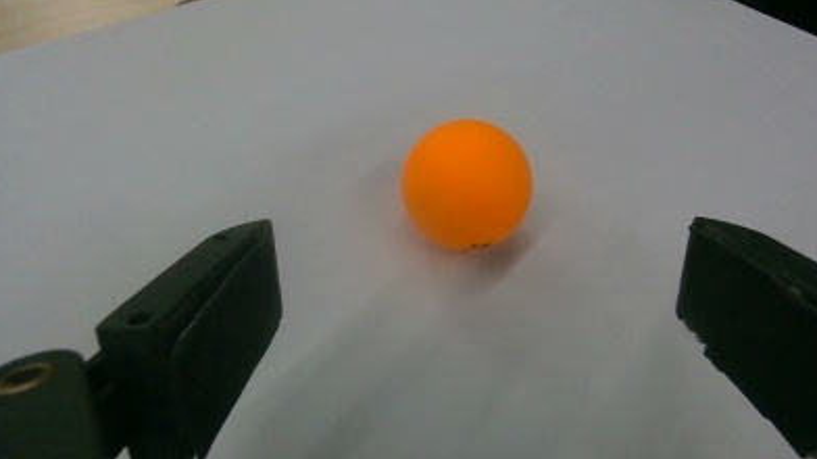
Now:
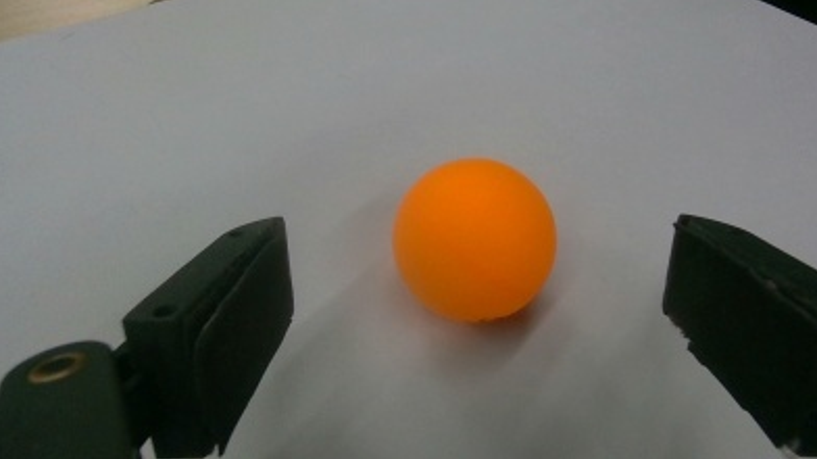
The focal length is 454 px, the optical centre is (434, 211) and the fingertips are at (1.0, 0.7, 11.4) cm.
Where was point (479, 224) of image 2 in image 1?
[470, 169]
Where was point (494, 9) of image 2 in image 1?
[488, 7]
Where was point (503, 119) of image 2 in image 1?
[495, 101]
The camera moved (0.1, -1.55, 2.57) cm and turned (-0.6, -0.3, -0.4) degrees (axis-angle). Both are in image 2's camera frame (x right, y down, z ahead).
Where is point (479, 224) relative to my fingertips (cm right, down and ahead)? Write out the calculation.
Match in image 1: (470, 169)
Lens distortion: small
Corrected for the turn = (470, 169) rotated by (0.6, 0.3, 0.4) degrees = (473, 164)
Parallax in y = 164 - 224 = -60 px
Pixels from centre = 164 - 211 = -47 px
Depth = (focal length × move down - pixels from centre × move ahead) / parallax = (454 × (-1.55) - (-47) × 2.57) / (-60) = (-703.7 - (-120.79)) / (-60) = -582.91 / (-60) = 9.7 cm
Right of the camera = (x - centre x) × depth / focal length = (479 - 434) × 9.7 / 454 = 1.0 cm
Down from the camera = (y - centre y) × depth / focal length = (224 - 211) × 9.7 / 454 = 0.3 cm
Offset = (right, down, depth) - fingertips = (1.0, 0.3, 9.7) - (1.0, 0.7, 11.4) = (0.0, -0.4, -1.7) cm
Between the fingers? yes
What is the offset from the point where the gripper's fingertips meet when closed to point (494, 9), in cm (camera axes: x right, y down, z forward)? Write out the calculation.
Match in image 1: (488, 7)
Lens distortion: small
Corrected for the turn = (488, 7) rotated by (0.6, 0.3, 0.4) degrees = (492, 2)
Parallax in y = 2 - 9 = -7 px, too small to triangulate
Depth ≈ 22.3 cm
Right of the camera = (x - centre x) × depth / focal length = (494 - 434) × 22.3 / 454 = 2.9 cm
Down from the camera = (y - centre y) × depth / focal length = (9 - 211) × 22.3 / 454 = -9.9 cm
Offset = (right, down, depth) - fingertips = (2.9, -9.9, 22.3) - (1.0, 0.7, 11.4) = (1.9, -10.6, 10.9) cm
Between the fingers? no
